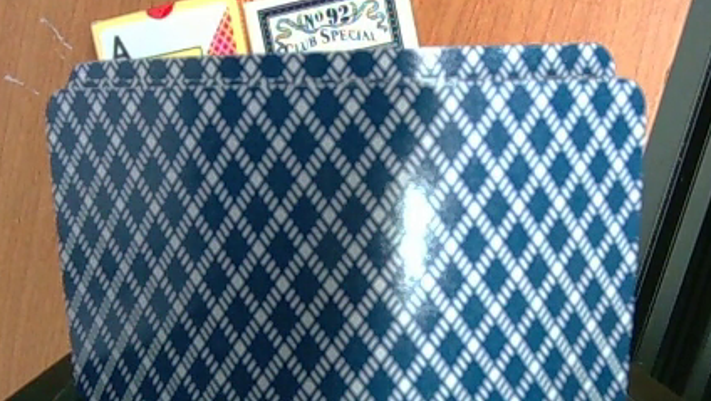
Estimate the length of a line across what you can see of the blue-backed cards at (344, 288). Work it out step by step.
True size ≈ 5.7 cm
Edges: (64, 288), (636, 288)
Apparent size = 636 - 64 = 572 px
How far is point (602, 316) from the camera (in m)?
0.06
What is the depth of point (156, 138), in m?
0.06
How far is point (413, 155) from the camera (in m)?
0.06
